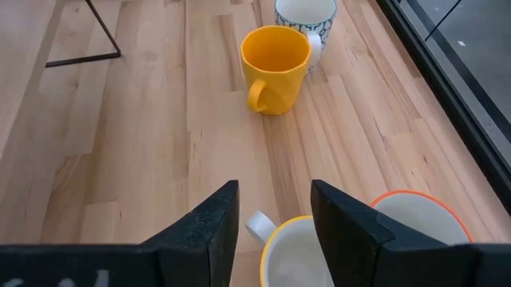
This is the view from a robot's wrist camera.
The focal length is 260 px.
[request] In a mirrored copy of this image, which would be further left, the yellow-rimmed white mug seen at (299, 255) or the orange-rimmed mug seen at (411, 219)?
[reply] the orange-rimmed mug
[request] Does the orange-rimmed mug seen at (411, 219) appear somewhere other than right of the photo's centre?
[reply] no
